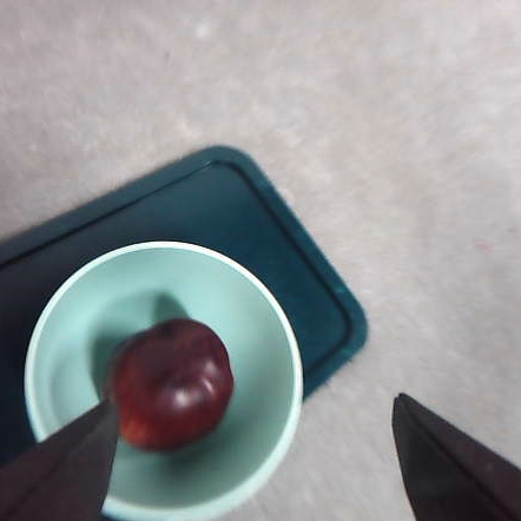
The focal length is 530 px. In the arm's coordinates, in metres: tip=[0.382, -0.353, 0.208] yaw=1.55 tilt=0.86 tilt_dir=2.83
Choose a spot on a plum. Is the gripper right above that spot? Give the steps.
Plum: pixel (171, 383)
Where the gripper would land: (150, 486)
Gap right in the image ≈ -0.004 m
Gap up in the image ≈ 0.036 m
Image right, in the arm's axes = (cos(yaw), sin(yaw)) = (cos(1.55), sin(1.55)) = (0.021, 1.000)
Image up, in the arm's axes = (-sin(yaw), cos(yaw)) = (-1.000, 0.021)
Move = gap right × image right + gap up × image up = -0.004 × (0.021, 1.000) + 0.036 × (-1.000, 0.021) = (-0.036, -0.003) m
New position = tip + move = (0.382, -0.353) + (-0.036, -0.003) = (0.346, -0.356) m
Distance to move = √((-0.036)² + (-0.003)²) = 0.036 m
Lined up (within 0.02 m)? 0.036 ≥ 0.02, so no
